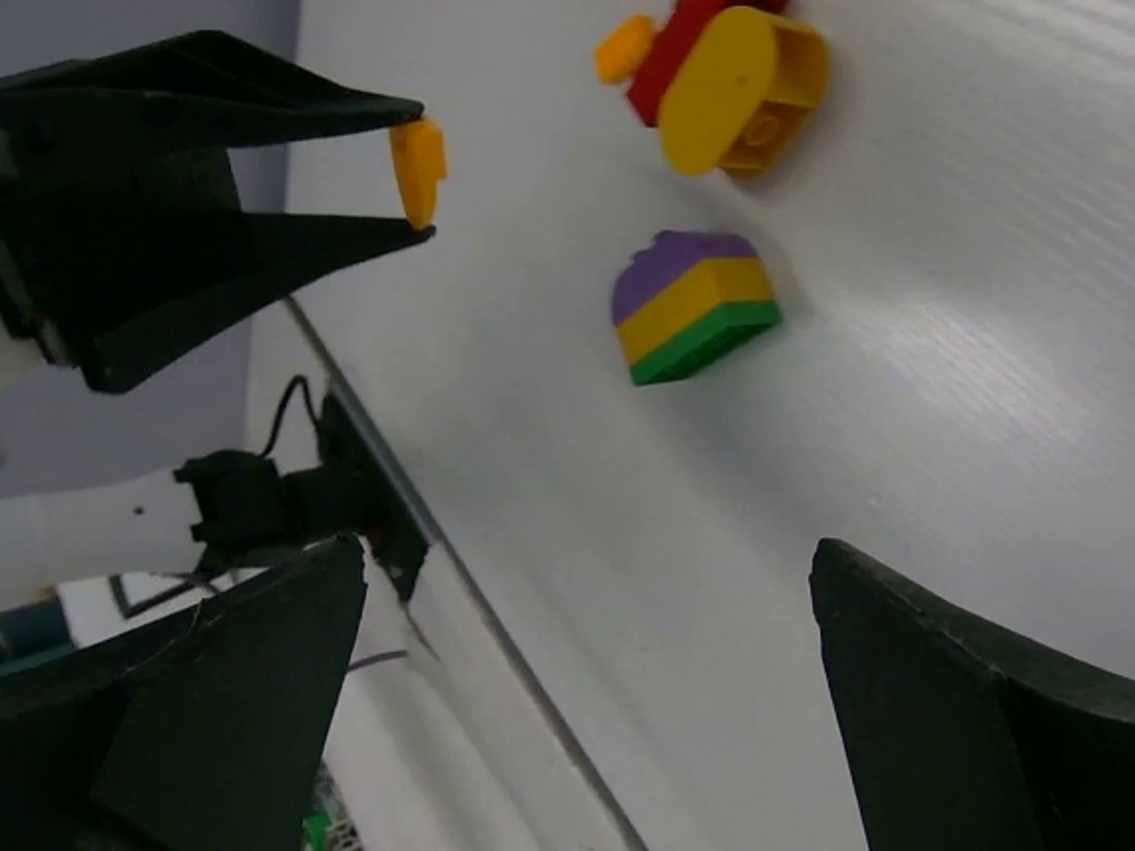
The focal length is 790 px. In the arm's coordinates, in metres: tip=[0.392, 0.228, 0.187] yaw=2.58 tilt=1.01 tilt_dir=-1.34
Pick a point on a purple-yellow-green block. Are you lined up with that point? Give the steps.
Purple-yellow-green block: at (691, 299)
Spot straight below the gripper: (994, 431)
Gap right in the picture ≈ -0.110 m
Gap up in the picture ≈ 0.041 m
Picture right, in the arm's axes = (cos(yaw), sin(yaw)) = (cos(2.58), sin(2.58)) = (-0.846, 0.533)
Picture up, in the arm's axes = (-sin(yaw), cos(yaw)) = (-0.533, -0.846)
Move = gap right × picture right + gap up × picture up = -0.110 × (-0.846, 0.533) + 0.041 × (-0.533, -0.846) = (0.071, -0.093) m
Goal = tip + move = (0.392, 0.228) + (0.071, -0.093) = (0.463, 0.135) m
Distance to move = √(0.071² + (-0.093)²) = 0.117 m
Lined up (within 0.02 m)? 0.117 ≥ 0.02, so no
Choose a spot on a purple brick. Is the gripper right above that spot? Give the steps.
Purple brick: at (674, 252)
Spot straight below the gripper: (994, 431)
Gap right in the picture ≈ -0.121 m
Gap up in the picture ≈ 0.059 m
Picture right, in the arm's axes = (cos(yaw), sin(yaw)) = (cos(2.58), sin(2.58)) = (-0.846, 0.533)
Picture up, in the arm's axes = (-sin(yaw), cos(yaw)) = (-0.533, -0.846)
Move = gap right × picture right + gap up × picture up = -0.121 × (-0.846, 0.533) + 0.059 × (-0.533, -0.846) = (0.071, -0.114) m
Goal = tip + move = (0.392, 0.228) + (0.071, -0.114) = (0.463, 0.114) m
Distance to move = √(0.071² + (-0.114)²) = 0.134 m
Lined up (within 0.02 m)? 0.134 ≥ 0.02, so no
